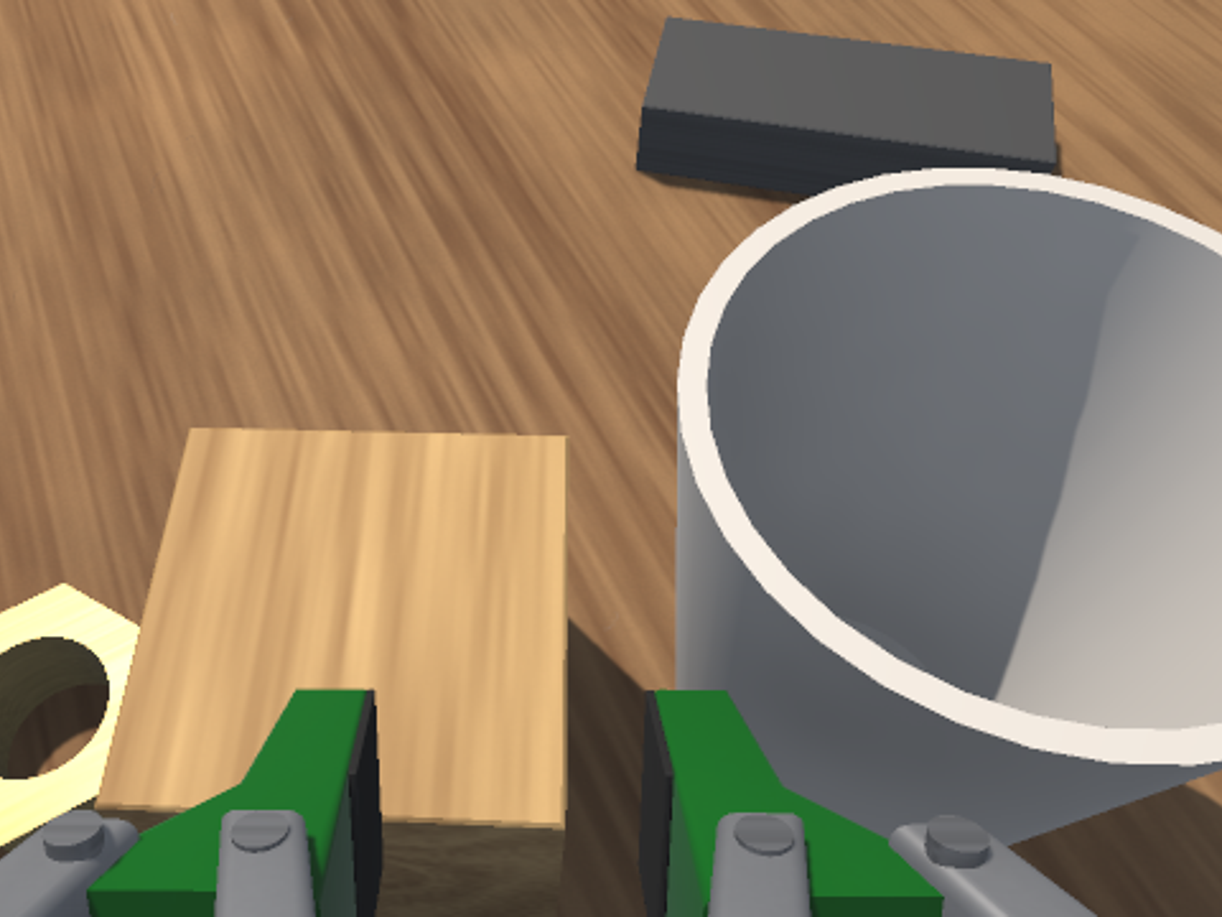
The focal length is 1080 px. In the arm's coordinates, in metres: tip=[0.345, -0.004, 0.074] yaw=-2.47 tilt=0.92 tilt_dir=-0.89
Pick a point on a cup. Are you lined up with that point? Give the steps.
Cup: at (991, 500)
Spot straight below the gripper: (511, 816)
Gap right in the picture ≈ 0.071 m
Gap up in the picture ≈ 0.049 m
Picture right, in the arm's axes = (cos(yaw), sin(yaw)) = (cos(-2.47), sin(-2.47)) = (-0.783, -0.622)
Picture up, in the arm's axes = (-sin(yaw), cos(yaw)) = (0.622, -0.783)
Move = gap right · picture right + gap up · picture up = 0.071 · (-0.783, -0.622) + 0.049 · (0.622, -0.783) = (-0.025, -0.083) m
New position = tip + move = (0.345, -0.004) + (-0.025, -0.083) = (0.320, -0.087) m
Distance to move = √((-0.025)² + (-0.083)²) = 0.087 m
Lined up (within 0.02 m)? 0.087 ≥ 0.02, so no
